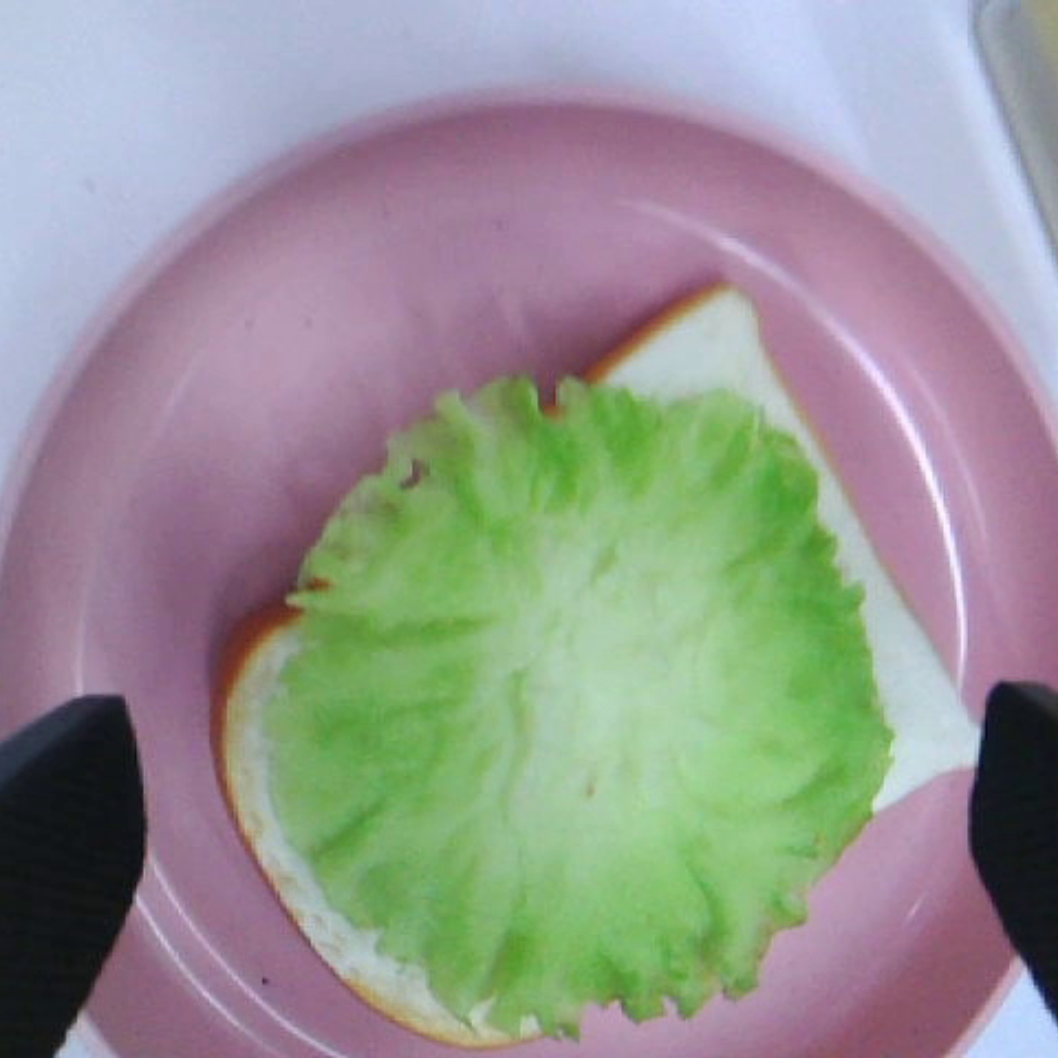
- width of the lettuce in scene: 11.3 cm
